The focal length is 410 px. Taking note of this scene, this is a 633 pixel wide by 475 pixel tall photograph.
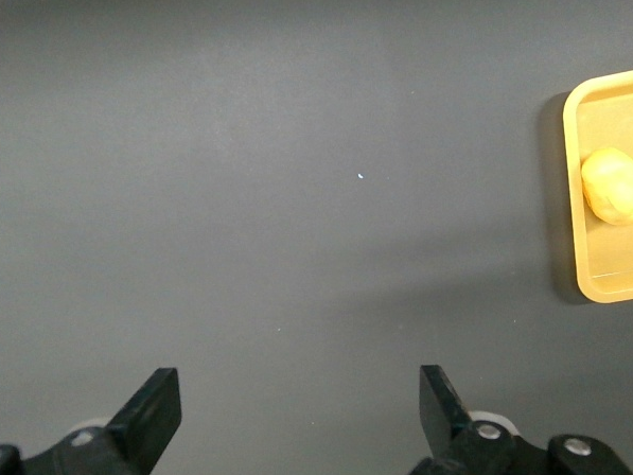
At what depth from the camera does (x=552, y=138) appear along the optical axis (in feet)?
1.568

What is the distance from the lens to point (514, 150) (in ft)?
1.585

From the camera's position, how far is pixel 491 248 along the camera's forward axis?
506mm

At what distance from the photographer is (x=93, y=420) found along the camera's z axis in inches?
22.94

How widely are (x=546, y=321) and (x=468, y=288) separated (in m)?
0.112

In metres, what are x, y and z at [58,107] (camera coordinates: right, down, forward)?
(-0.315, -0.159, 0.506)

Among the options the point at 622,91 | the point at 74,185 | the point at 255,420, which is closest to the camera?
the point at 622,91

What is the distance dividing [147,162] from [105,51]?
0.137 meters

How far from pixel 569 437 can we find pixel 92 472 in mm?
113

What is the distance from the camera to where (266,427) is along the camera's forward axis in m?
0.569

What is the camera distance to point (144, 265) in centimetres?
53.6

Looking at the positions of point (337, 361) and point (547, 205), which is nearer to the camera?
point (547, 205)

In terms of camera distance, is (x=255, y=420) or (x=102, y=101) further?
(x=255, y=420)

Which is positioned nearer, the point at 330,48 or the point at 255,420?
the point at 330,48

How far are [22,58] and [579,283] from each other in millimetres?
721

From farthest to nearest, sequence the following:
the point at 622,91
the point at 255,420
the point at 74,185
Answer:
the point at 255,420 > the point at 74,185 > the point at 622,91

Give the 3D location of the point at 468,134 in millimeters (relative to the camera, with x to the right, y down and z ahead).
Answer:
(180, -123, 483)

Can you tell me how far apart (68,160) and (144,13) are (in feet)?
0.662

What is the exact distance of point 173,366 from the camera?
22.06 inches

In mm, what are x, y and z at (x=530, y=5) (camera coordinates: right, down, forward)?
(242, -262, 454)

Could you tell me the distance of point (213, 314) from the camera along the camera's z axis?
0.543m

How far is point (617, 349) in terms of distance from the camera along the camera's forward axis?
52.0cm

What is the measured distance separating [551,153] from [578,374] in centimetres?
29.4
